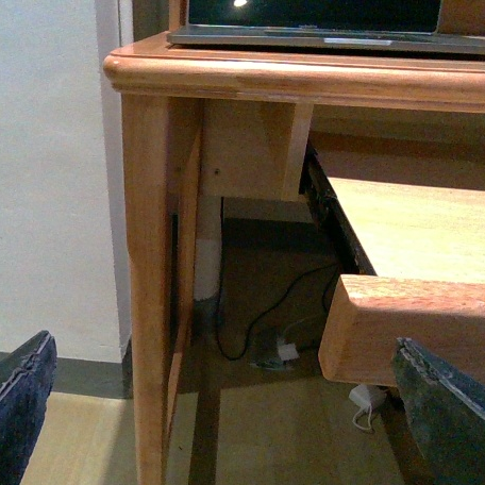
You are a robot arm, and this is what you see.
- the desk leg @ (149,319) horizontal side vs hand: left
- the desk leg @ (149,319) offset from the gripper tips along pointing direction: 10.5 inches
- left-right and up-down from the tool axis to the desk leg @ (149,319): 1.8 inches to the left, then 7.8 inches down
